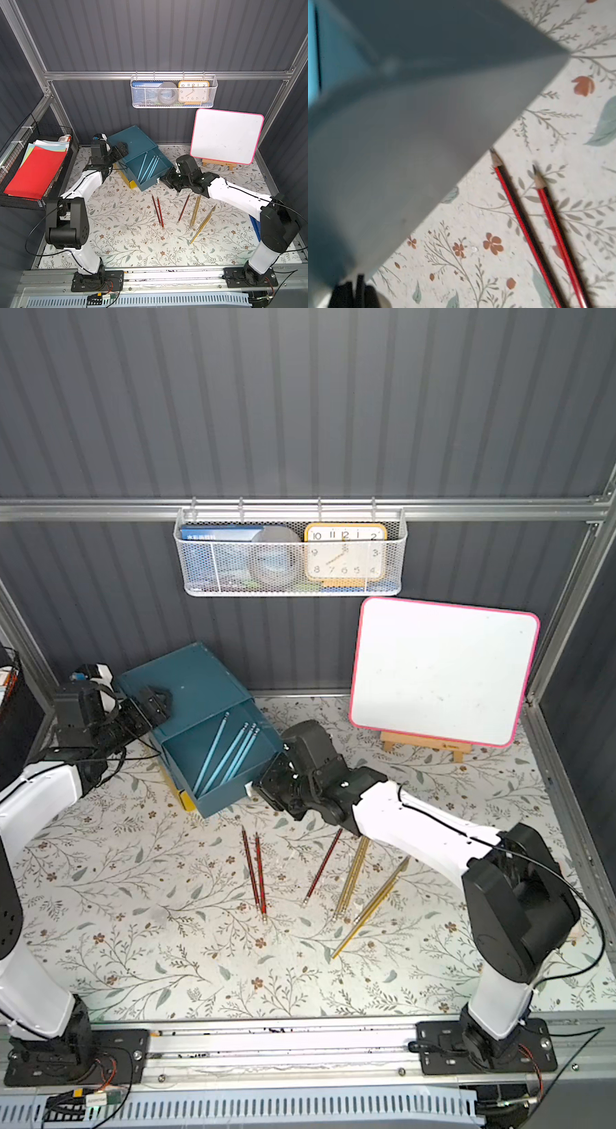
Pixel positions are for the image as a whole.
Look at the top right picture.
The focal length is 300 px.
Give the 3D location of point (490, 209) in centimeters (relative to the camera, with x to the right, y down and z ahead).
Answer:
(1.9, 4.1, 26.5)

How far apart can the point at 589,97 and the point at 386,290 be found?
0.947 ft

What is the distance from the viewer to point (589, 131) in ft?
0.71

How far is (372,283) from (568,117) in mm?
294

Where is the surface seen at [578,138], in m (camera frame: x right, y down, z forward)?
(0.067, -0.010, 0.221)

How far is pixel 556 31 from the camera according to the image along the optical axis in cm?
21.5

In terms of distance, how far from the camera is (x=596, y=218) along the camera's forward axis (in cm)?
22.6

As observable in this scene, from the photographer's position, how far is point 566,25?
21.1cm

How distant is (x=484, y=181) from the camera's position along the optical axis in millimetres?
263

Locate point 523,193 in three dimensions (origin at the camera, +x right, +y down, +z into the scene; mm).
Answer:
(40, 26, 248)

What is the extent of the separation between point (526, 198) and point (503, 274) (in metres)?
0.07

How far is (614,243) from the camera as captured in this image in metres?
0.22

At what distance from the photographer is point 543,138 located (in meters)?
0.23

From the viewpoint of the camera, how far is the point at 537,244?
247 millimetres

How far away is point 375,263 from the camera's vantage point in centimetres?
10.7

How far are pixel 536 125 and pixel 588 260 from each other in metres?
0.09
